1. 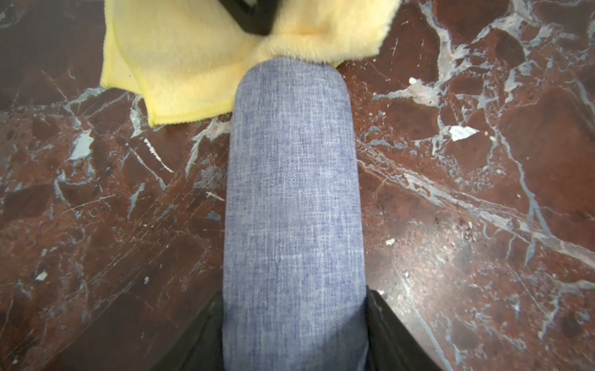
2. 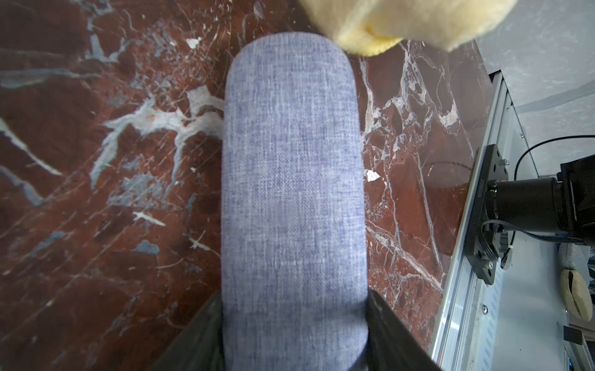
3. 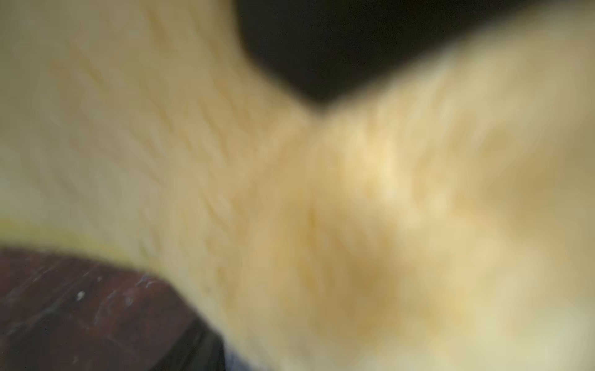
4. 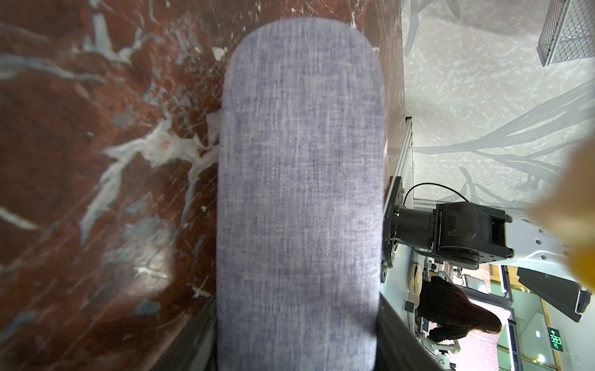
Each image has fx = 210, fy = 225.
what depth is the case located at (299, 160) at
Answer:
Roughly 6.9 cm.
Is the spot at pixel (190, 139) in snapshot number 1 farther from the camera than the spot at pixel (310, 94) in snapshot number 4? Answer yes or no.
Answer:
Yes.
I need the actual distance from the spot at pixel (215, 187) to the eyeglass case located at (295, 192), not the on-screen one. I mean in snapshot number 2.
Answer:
Roughly 4.9 cm.
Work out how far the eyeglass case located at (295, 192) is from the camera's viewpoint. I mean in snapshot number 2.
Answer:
Roughly 8.1 cm.
